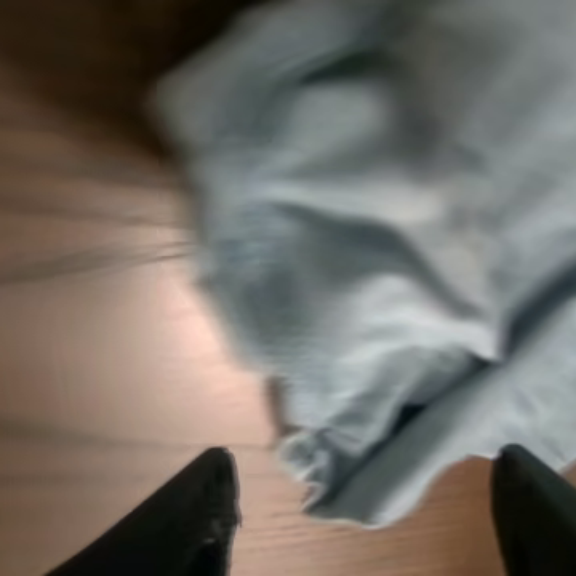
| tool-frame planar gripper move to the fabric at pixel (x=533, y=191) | 50 mm right and 31 mm up. |
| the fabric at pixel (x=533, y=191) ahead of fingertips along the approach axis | 79 mm. |
